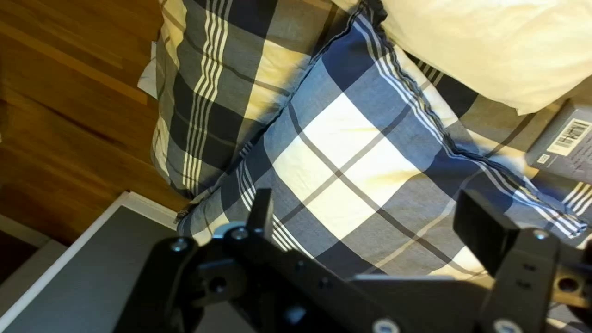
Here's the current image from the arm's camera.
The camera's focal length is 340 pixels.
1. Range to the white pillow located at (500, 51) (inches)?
15.8
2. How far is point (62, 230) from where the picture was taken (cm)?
263.8
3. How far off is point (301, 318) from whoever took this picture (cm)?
8.3
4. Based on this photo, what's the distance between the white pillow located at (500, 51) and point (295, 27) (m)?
0.263
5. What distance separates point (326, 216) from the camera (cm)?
50.7
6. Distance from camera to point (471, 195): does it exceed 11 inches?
No.
